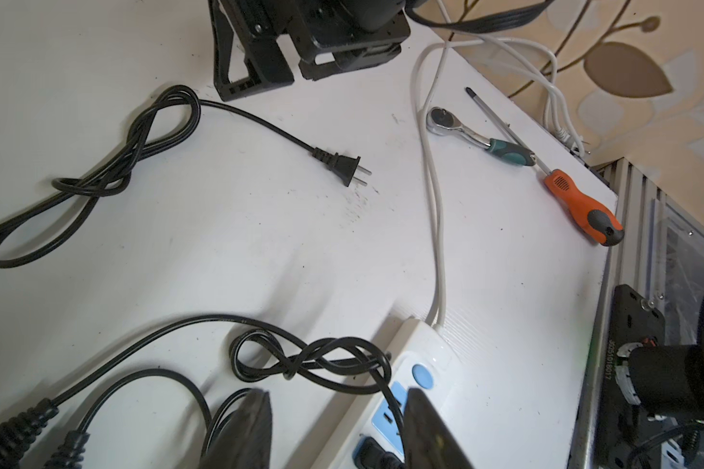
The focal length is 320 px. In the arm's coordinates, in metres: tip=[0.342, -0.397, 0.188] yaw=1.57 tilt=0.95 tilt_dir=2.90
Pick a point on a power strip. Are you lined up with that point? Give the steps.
Power strip: pixel (423, 360)
Where the gripper would land, going straight down: (264, 392)
Gap right in the image ≈ 0.119 m
Gap up in the image ≈ 0.020 m
Image right, in the arm's axes = (cos(yaw), sin(yaw)) = (cos(1.57), sin(1.57)) = (0.001, 1.000)
Image up, in the arm's axes = (-sin(yaw), cos(yaw)) = (-1.000, 0.001)
Move = gap right · image right + gap up · image up = 0.119 · (0.001, 1.000) + 0.020 · (-1.000, 0.001) = (-0.020, 0.119) m
Goal = tip + move = (0.342, -0.397) + (-0.020, 0.119) = (0.322, -0.278) m
Length of the move = √((-0.020)² + 0.119²) = 0.121 m
Lined up (within 0.02 m)? 0.121 ≥ 0.02, so no
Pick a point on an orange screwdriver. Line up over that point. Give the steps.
Orange screwdriver: pixel (590, 214)
Where the gripper would land, going straight down: (264, 392)
Gap right in the image ≈ 0.366 m
Gap up in the image ≈ 0.178 m
Image right, in the arm's axes = (cos(yaw), sin(yaw)) = (cos(1.57), sin(1.57)) = (0.001, 1.000)
Image up, in the arm's axes = (-sin(yaw), cos(yaw)) = (-1.000, 0.001)
Move = gap right · image right + gap up · image up = 0.366 · (0.001, 1.000) + 0.178 · (-1.000, 0.001) = (-0.178, 0.366) m
Goal = tip + move = (0.342, -0.397) + (-0.178, 0.366) = (0.164, -0.031) m
Length of the move = √((-0.178)² + 0.366²) = 0.407 m
Lined up before moving (within 0.02 m)? 0.407 ≥ 0.02, so no
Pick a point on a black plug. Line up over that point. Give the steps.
Black plug: pixel (343, 166)
Where the gripper would land, going straight down: (264, 392)
Gap right in the image ≈ 0.057 m
Gap up in the image ≈ 0.186 m
Image right, in the arm's axes = (cos(yaw), sin(yaw)) = (cos(1.57), sin(1.57)) = (0.001, 1.000)
Image up, in the arm's axes = (-sin(yaw), cos(yaw)) = (-1.000, 0.001)
Move = gap right · image right + gap up · image up = 0.057 · (0.001, 1.000) + 0.186 · (-1.000, 0.001) = (-0.186, 0.057) m
Goal = tip + move = (0.342, -0.397) + (-0.186, 0.057) = (0.156, -0.340) m
Length of the move = √((-0.186)² + 0.057²) = 0.195 m
Lined up before moving (within 0.02 m)? 0.195 ≥ 0.02, so no
